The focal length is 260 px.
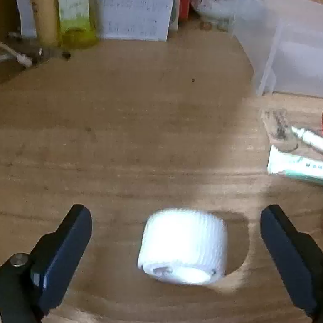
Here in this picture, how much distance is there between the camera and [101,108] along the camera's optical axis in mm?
209

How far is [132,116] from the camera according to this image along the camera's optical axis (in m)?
0.204

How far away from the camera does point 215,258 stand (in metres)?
0.101

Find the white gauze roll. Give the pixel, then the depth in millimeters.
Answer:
[182,246], 100 millimeters

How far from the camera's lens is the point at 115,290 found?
0.389 feet

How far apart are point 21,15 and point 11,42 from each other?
0.041 meters

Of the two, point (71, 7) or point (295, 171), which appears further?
point (71, 7)

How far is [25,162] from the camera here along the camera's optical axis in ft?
0.555

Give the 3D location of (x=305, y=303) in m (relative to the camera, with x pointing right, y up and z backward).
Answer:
(0.044, -0.046, -0.062)

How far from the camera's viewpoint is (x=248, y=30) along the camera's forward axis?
0.814 feet

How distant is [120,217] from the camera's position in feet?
0.481

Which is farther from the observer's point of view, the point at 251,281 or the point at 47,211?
the point at 47,211

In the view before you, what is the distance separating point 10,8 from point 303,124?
42.0 cm

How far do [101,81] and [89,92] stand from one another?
2.0 cm

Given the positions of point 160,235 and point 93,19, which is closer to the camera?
point 160,235

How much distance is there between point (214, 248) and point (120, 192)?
75 mm

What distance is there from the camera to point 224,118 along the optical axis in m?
0.206

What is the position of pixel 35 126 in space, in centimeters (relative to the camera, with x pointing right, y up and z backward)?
(-10.6, 2.8, -19.4)
